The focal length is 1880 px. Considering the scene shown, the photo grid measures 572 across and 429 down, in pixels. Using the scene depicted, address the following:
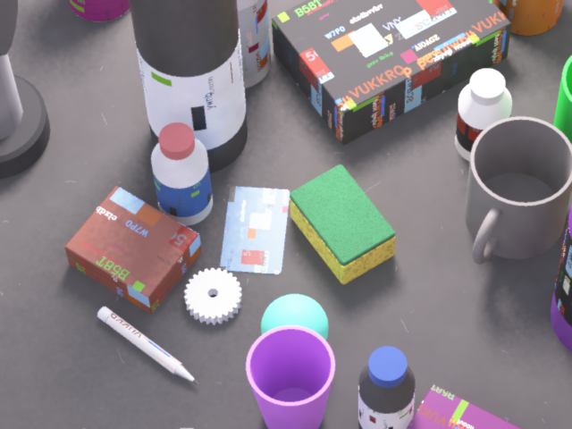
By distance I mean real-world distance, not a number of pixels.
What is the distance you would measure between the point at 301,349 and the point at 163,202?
0.206 metres

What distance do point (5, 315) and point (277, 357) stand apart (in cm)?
25.4

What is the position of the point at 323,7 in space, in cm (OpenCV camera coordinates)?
(3.5, -18.9, 172.2)

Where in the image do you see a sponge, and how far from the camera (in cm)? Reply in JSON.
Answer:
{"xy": [342, 223], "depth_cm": 162.4}

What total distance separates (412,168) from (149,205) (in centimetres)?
24.0

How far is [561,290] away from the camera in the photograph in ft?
5.085

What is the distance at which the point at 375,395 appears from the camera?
1.489 meters

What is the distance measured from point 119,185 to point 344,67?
22.9 centimetres

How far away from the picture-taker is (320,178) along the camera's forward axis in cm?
164.8

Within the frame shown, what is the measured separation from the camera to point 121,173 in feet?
5.587

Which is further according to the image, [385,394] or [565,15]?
[565,15]

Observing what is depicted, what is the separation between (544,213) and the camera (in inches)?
62.42

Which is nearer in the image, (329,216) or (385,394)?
(385,394)

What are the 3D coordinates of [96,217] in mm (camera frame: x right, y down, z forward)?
(-165, 3, 1643)

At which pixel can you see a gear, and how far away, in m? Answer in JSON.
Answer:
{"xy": [217, 304], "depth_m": 1.619}

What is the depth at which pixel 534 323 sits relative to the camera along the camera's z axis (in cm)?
161.5

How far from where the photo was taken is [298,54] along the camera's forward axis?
5.569 ft

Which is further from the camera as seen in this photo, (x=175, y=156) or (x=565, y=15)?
(x=565, y=15)

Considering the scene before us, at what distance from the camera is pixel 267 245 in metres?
1.660
